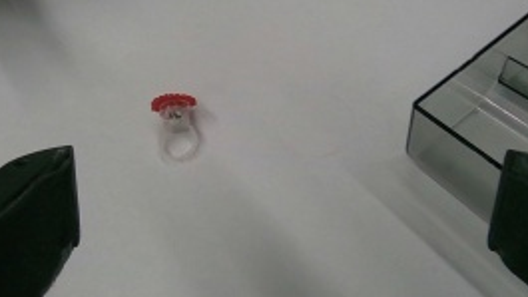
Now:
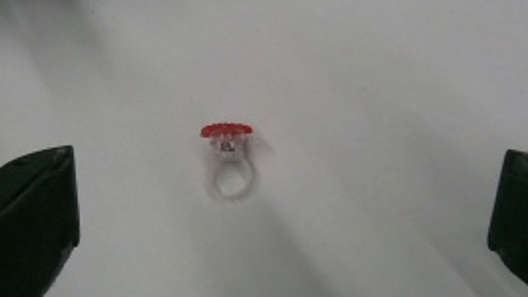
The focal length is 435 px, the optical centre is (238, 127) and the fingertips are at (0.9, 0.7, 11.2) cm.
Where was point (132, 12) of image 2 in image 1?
[91, 20]
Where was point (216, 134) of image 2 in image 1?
[164, 106]
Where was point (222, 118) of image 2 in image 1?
[169, 91]
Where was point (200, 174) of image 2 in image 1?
[152, 144]
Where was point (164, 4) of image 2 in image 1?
[119, 10]
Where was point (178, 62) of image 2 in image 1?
[131, 55]
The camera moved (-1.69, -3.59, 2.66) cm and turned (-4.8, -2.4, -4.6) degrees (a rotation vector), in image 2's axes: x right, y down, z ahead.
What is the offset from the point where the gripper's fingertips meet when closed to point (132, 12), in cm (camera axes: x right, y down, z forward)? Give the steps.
Match in image 1: (91, 20)
Lens distortion: small
With the camera's turn undone = (91, 20) rotated by (4.8, 2.4, 4.6) degrees = (118, -29)
Parallax in y = -29 - 12 = -41 px
Pixels from centre = -29 - 127 = -156 px
Depth = (focal length × move down - pixels from centre × move ahead) / parallax = (435 × (-3.59) - (-156) × 2.66) / (-41) = (-1561.65 - (-414.96)) / (-41) = -1146.69 / (-41) = 28.0 cm
Right of the camera = (x - centre x) × depth / focal length = (132 - 238) × 28.0 / 435 = -6.8 cm
Down from the camera = (y - centre y) × depth / focal length = (12 - 127) × 28.0 / 435 = -7.4 cm
From the fingertips = (right, down, depth) - fingertips = (-6.8, -7.4, 28.0) - (0.9, 0.7, 11.2) = (-7.7, -8.1, 16.8) cm
If I closed now, would that point be between the fingertips? no
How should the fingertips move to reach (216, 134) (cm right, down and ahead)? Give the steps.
Match in image 1: (164, 106)
Lens distortion: small
With the camera's turn undone = (164, 106) rotated by (4.8, 2.4, 4.6) degrees = (185, 64)
Parallax in y = 64 - 134 = -70 px
Pixels from centre = 64 - 127 = -63 px
Depth = (focal length × move down - pixels from centre × move ahead) / parallax = (435 × (-3.59) - (-63) × 2.66) / (-70) = (-1561.65 - (-167.58)) / (-70) = -1394.07 / (-70) = 19.9 cm
Right of the camera = (x - centre x) × depth / focal length = (216 - 238) × 19.9 / 435 = -1.0 cm
Down from the camera = (y - centre y) × depth / focal length = (134 - 127) × 19.9 / 435 = 0.3 cm
From the fingertips = (right, down, depth) - fingertips = (-1.0, 0.3, 19.9) - (0.9, 0.7, 11.2) = (-1.9, -0.4, 8.7) cm
If I closed now, would that point be between the fingertips? no
